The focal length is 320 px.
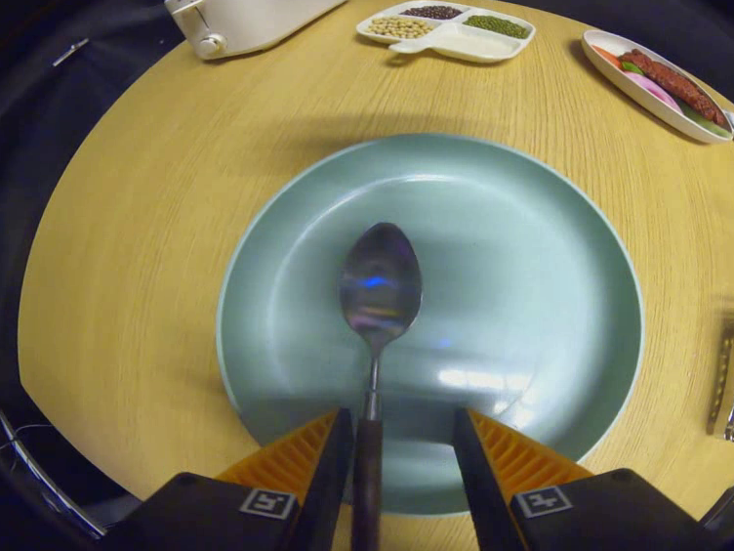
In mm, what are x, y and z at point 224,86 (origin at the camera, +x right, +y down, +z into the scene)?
(-147, -214, 239)

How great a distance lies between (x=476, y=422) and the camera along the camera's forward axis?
0.379 ft

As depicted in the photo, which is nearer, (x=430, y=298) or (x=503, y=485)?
(x=503, y=485)

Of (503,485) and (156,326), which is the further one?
(156,326)

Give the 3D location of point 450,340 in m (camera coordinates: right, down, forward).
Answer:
(0.039, 0.035, 0.144)

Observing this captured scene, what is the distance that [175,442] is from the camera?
156 mm

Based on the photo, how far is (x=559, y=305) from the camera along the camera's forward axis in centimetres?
13.8

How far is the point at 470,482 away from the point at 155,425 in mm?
202

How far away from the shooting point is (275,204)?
0.479 feet

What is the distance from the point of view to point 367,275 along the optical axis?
0.144m

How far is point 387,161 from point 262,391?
14.4 centimetres

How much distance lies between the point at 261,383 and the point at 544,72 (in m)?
0.335

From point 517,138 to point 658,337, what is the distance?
0.565 feet

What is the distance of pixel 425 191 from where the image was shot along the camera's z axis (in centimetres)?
16.0

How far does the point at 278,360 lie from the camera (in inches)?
5.84

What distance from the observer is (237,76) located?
0.241 meters

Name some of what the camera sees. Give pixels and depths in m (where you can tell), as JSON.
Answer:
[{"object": "bench", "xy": [136, 249], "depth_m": 0.197}, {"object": "food tray", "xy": [658, 83]}, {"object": "green plate", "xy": [536, 249], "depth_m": 0.146}]

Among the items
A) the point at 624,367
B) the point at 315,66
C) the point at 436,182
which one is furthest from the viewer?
the point at 315,66
